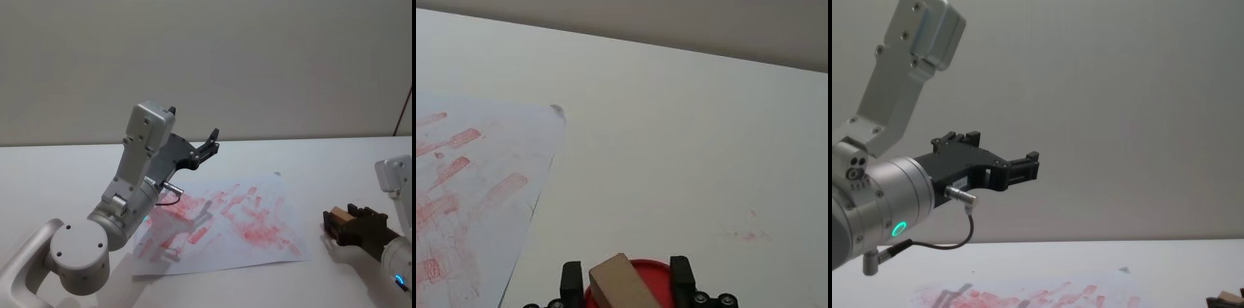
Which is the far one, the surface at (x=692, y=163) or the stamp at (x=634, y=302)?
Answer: The surface at (x=692, y=163).
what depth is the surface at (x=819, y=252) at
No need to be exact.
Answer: 0.22 m.
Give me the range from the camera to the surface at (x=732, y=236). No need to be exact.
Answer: 0.23 m.
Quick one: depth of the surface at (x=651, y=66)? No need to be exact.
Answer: 0.33 m.
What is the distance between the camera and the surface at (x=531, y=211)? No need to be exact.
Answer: 0.24 m.
